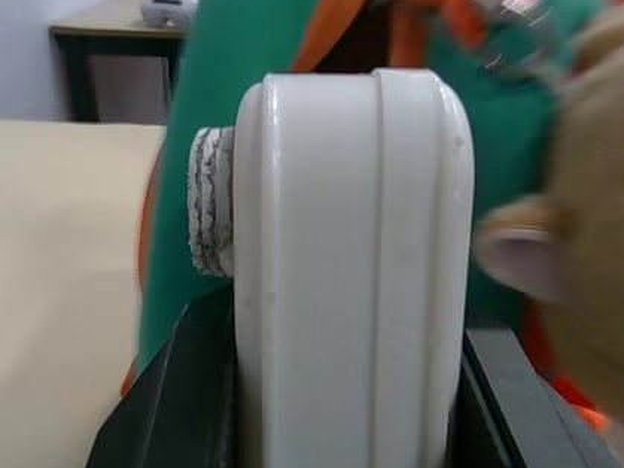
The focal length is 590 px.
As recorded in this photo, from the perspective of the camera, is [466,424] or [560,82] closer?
[466,424]

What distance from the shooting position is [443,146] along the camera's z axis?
69 millimetres

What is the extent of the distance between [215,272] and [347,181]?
25 millimetres

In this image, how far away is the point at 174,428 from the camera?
0.060 m

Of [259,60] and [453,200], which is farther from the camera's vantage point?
[259,60]

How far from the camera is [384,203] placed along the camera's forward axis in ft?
0.221

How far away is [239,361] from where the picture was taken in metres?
0.069

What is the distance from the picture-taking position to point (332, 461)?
0.214ft

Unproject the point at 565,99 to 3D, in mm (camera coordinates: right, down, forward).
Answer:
(50, -27, 119)

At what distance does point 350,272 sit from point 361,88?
0.072ft

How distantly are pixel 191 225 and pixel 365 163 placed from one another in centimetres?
2.7

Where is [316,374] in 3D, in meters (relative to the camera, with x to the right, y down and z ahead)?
(0.000, 0.016, 0.065)

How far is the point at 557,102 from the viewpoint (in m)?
0.119

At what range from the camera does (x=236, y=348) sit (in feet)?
0.229

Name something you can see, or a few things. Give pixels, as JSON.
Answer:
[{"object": "small dark side table", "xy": [115, 39]}]

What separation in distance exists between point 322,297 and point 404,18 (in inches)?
2.85

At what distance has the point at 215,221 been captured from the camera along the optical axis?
0.079m
